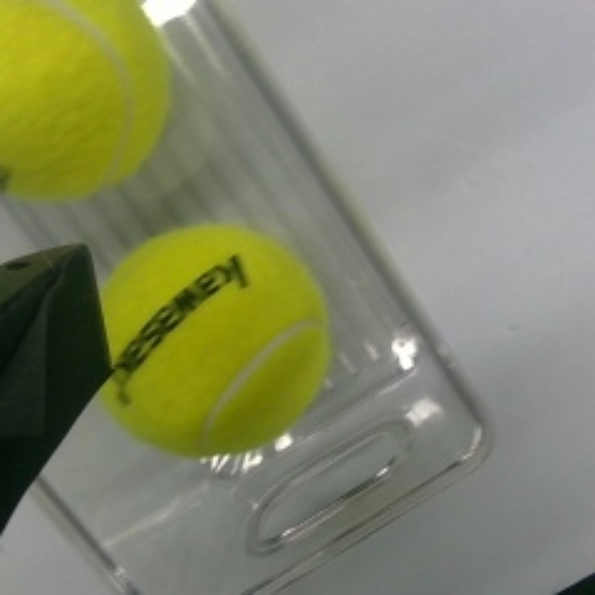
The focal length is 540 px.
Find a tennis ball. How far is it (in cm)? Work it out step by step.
Position in the image: (216, 338)
Opposite edges: (216, 224), (216, 454)
Span in the image = 454 - 224 = 230 px
True span ≈ 6.3 cm
Depth = focal length * true span / span in the image = 540 * 6.3 / 230 = 14.8 cm
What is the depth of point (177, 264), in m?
0.14
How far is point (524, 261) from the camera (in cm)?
19.7
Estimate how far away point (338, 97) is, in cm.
18.2
